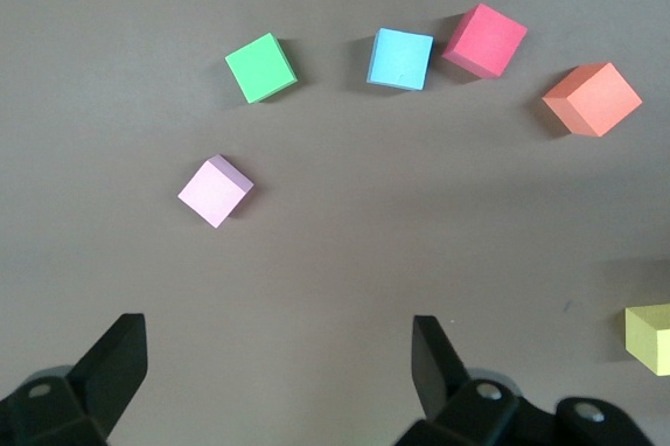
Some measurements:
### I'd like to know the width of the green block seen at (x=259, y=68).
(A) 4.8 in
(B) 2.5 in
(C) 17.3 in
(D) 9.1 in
B

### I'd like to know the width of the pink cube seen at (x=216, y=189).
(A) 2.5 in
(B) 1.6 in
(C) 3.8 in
A

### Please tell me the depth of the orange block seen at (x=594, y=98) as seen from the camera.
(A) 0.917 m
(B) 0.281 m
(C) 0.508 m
C

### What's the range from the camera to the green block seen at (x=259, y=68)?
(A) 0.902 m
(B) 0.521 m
B

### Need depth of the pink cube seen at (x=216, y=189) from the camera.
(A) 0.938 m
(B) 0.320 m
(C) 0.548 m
C

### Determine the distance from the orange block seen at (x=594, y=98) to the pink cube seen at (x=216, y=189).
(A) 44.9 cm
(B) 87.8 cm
A

